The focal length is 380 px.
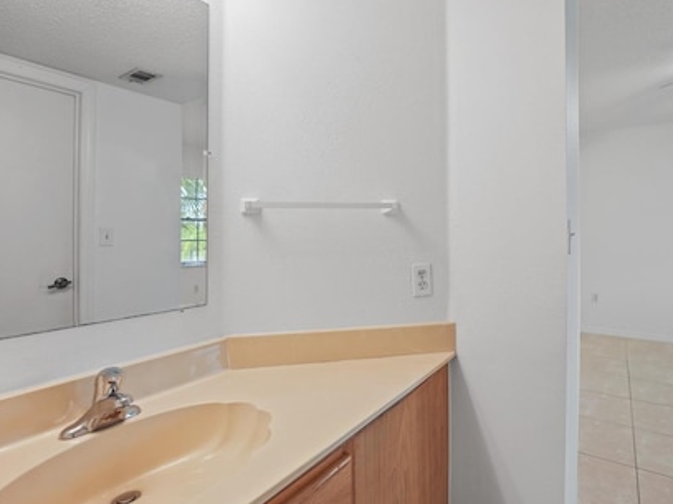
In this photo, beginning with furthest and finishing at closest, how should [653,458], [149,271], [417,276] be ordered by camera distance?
1. [653,458]
2. [417,276]
3. [149,271]

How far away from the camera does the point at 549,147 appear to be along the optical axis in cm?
115

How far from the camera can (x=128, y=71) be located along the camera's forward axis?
114 centimetres

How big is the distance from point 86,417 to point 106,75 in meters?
0.84

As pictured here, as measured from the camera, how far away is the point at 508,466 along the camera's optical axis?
4.19ft

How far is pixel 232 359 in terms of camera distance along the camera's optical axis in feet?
4.34

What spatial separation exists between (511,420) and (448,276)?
535 mm

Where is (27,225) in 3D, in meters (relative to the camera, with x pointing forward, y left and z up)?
(0.96, 0.66, 0.06)

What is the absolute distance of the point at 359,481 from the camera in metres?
0.93

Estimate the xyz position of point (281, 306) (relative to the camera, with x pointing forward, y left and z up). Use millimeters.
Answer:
(1359, 166, -182)

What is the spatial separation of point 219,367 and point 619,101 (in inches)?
150

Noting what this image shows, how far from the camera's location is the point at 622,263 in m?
3.94

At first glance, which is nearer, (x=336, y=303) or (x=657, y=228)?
(x=336, y=303)

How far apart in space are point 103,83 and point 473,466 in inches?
65.3

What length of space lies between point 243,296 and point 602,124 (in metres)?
4.27

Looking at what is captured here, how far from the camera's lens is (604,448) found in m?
2.00

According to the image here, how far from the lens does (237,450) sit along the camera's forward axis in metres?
1.00

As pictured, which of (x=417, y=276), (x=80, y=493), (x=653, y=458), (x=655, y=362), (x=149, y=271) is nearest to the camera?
(x=80, y=493)

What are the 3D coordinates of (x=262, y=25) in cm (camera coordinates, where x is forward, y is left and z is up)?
(131, 23, 77)

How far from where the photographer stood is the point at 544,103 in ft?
3.77

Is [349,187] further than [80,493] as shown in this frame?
Yes

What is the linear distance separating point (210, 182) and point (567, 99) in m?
1.20
